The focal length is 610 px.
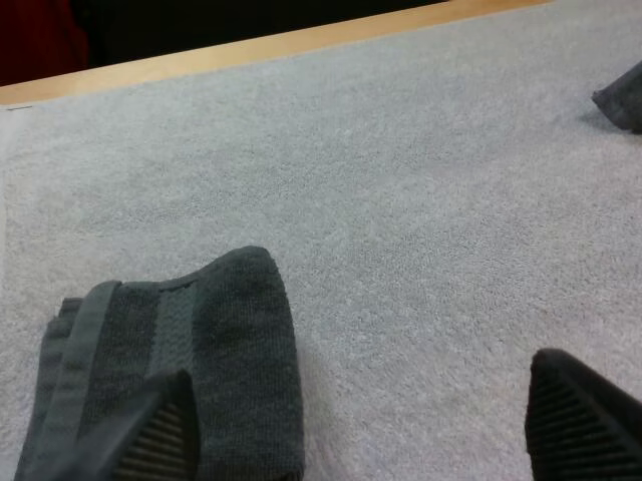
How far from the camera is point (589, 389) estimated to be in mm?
85

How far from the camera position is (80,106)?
62.5 centimetres

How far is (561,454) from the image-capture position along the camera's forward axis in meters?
0.090

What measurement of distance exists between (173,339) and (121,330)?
32 millimetres

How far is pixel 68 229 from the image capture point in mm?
492

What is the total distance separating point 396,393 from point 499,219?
16.8cm

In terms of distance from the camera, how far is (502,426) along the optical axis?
13.47 inches

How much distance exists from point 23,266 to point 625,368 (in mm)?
423

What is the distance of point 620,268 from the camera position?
1.366ft

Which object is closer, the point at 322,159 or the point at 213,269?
the point at 213,269

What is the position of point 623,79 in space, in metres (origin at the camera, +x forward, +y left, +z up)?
(0.509, -0.239, 0.142)

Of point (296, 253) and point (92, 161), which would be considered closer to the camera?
point (296, 253)

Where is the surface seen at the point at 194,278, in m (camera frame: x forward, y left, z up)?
(0.375, 0.085, -0.016)

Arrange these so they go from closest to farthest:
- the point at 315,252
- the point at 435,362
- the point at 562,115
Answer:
the point at 435,362
the point at 315,252
the point at 562,115

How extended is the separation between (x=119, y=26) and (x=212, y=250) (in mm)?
774

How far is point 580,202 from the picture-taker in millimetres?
464

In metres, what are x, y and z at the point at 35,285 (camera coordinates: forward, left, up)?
(0.450, 0.218, -0.025)

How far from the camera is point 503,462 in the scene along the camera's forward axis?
32.8 centimetres

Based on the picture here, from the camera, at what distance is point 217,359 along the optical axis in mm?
328

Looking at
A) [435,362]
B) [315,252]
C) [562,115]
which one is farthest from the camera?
[562,115]

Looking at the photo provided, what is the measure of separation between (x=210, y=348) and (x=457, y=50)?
44.4 cm

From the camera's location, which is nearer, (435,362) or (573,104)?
(435,362)

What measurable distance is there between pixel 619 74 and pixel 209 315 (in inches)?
18.05
